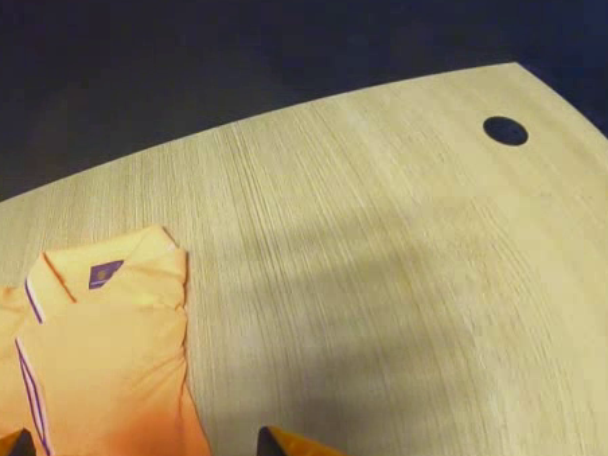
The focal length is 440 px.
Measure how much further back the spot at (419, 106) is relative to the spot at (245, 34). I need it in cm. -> about 8.1 cm
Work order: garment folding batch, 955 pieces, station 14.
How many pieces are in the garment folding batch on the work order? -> The batch has 955 pieces.
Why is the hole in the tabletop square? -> It isn't square; it's round.
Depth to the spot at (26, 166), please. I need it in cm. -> about 49.1 cm
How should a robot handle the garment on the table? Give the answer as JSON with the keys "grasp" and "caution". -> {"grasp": "pinch a fold or edge of the fabric gently", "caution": "lift slowly so the cloth does not bunch up or snag"}
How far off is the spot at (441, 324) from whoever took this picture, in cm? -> about 32.1 cm
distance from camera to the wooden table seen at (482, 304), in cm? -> about 32.7 cm
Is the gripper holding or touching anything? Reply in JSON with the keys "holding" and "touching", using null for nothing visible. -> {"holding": null, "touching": null}
